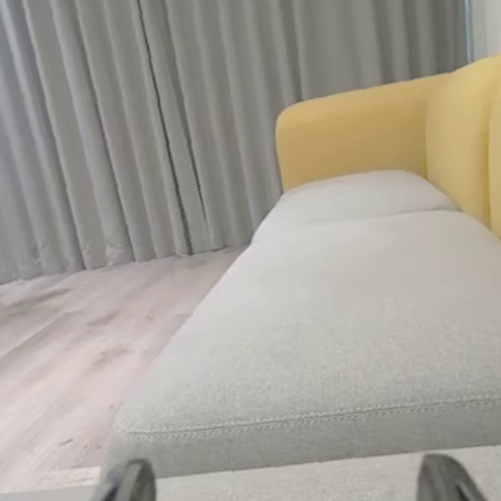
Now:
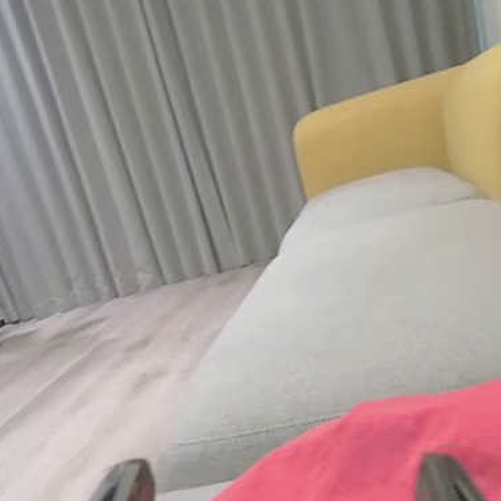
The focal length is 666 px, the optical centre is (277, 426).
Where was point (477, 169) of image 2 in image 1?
[452, 180]
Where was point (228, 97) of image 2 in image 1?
[214, 78]
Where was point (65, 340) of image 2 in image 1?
[26, 309]
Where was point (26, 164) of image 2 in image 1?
[0, 123]
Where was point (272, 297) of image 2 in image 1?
[239, 290]
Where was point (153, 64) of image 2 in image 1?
[140, 35]
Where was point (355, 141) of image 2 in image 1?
[337, 137]
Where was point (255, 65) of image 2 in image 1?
[244, 49]
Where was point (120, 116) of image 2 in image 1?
[102, 85]
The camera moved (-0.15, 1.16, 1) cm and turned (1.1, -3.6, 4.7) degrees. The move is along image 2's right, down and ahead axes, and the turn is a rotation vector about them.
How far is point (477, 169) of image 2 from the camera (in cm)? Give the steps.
Match in image 1: (452, 180)
Lens distortion: small
Without the rotation = (452, 180) rotated by (-1.1, 3.6, -4.7) degrees = (475, 175)
Parallax in y = 175 - 169 = 6 px, too small to triangulate
Depth ~ 184.2 cm
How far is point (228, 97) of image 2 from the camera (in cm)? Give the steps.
Match in image 1: (214, 78)
Lens distortion: small
Without the rotation = (214, 78) rotated by (-1.1, 3.6, -4.7) degrees = (229, 100)
Parallax in y = 100 - 97 = 3 px, too small to triangulate
Depth ~ 340.6 cm
